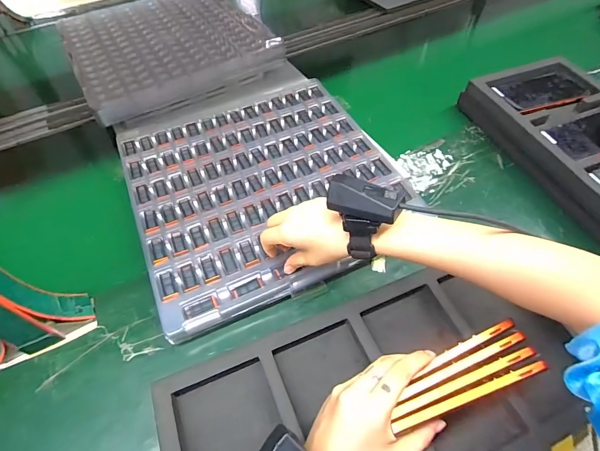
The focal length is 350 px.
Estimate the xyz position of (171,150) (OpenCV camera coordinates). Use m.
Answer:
(-0.219, -0.127, 0.592)

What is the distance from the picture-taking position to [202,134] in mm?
617

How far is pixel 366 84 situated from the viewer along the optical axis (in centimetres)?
244.0

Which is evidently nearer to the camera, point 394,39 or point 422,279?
point 422,279

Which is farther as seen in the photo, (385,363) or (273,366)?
(273,366)

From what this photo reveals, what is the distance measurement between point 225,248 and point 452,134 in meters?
0.487

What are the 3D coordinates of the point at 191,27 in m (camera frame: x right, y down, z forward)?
(-0.240, -0.438, 0.769)

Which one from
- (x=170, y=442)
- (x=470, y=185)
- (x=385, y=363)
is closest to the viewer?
(x=385, y=363)

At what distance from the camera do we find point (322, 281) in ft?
1.553

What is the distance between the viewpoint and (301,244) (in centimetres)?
39.1

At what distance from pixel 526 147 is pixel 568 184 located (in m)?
0.091

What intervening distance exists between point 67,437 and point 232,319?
0.217 m

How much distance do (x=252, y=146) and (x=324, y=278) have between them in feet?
0.875

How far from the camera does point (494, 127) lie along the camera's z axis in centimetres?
64.1

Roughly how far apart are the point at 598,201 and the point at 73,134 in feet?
4.255

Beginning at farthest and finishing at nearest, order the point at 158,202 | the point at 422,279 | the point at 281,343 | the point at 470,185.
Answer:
the point at 470,185 > the point at 158,202 > the point at 422,279 > the point at 281,343

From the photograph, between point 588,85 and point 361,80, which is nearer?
point 588,85

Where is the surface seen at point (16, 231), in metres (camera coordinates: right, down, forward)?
(-0.830, 0.017, 1.020)

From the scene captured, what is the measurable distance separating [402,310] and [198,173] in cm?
37.2

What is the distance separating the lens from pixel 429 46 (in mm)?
2201

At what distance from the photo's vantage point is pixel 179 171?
564mm

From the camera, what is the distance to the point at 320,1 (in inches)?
48.62

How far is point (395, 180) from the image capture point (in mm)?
544
